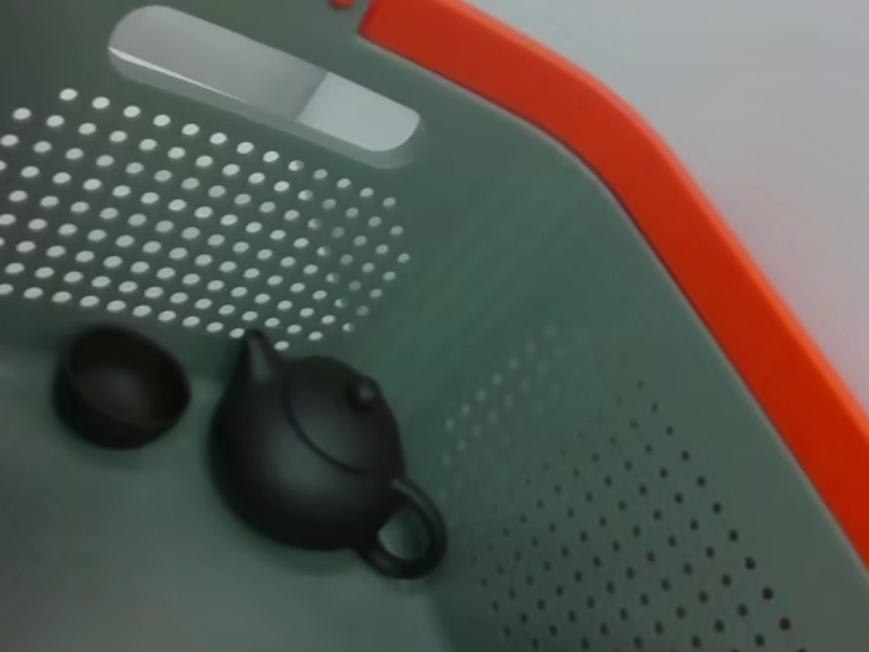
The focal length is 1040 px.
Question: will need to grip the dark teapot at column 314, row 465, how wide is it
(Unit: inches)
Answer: The dark teapot at column 314, row 465: about 3.4 inches.

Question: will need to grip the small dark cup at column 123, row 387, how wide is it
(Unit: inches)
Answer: The small dark cup at column 123, row 387: about 1.8 inches.

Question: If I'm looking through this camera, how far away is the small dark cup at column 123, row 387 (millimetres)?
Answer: 365 millimetres from the camera.

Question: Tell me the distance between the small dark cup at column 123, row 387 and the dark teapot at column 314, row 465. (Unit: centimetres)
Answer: 7.2 centimetres or so.

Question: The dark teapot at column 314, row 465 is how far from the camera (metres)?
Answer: Roughly 0.363 metres from the viewpoint.

